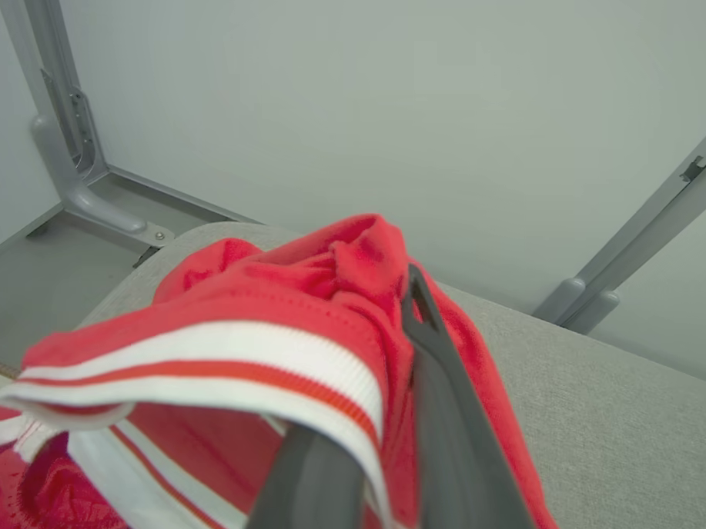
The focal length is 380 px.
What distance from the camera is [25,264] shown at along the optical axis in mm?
654

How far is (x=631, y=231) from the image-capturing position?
1.794 feet

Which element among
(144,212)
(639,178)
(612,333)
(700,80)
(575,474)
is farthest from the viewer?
(144,212)

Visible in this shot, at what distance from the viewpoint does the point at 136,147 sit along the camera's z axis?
2.450 feet

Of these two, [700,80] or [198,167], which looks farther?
[198,167]

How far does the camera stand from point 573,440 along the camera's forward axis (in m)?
0.29

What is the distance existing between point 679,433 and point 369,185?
509mm

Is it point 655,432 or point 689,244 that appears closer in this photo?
point 655,432

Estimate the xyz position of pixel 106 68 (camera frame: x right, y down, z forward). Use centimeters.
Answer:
(-42.0, -33.5, 64.7)

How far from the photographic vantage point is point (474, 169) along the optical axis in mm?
560

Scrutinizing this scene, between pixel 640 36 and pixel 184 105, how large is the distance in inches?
26.15

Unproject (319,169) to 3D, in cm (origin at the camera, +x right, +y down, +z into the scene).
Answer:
(-5.6, -16.4, 65.0)

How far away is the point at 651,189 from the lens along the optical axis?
0.50 meters

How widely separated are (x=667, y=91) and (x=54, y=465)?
0.65 m

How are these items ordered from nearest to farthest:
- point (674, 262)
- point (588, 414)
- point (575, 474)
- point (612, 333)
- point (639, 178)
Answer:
point (575, 474)
point (588, 414)
point (639, 178)
point (674, 262)
point (612, 333)

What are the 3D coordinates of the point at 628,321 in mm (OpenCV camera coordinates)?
(508, 106, 658)

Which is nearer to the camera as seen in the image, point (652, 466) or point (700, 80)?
point (652, 466)

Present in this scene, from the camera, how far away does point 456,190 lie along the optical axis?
0.59 meters

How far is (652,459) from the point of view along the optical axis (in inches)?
11.36

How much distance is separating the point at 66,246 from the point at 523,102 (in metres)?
0.79

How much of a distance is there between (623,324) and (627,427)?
449 millimetres

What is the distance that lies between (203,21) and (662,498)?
75.0cm

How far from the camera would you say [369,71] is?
515 mm
